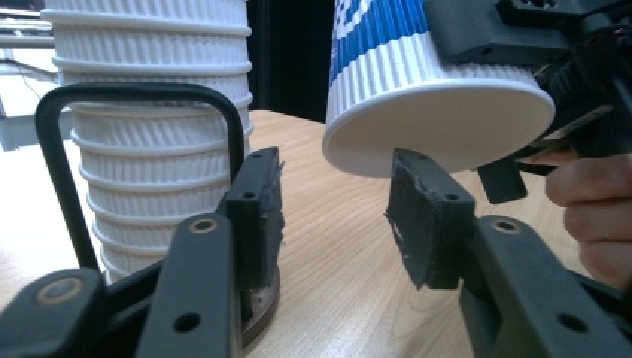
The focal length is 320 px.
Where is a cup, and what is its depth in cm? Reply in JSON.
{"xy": [461, 114], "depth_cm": 10.0}
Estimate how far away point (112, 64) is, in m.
0.109
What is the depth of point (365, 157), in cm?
12.7
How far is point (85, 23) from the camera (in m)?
0.106
